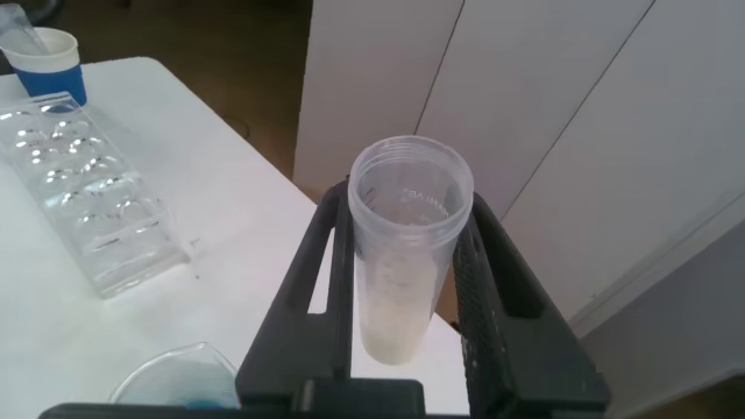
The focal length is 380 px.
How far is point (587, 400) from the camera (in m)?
0.06
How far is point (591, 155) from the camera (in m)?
0.84
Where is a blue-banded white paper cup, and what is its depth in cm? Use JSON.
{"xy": [50, 73], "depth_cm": 46.2}
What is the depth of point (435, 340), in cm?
39.9
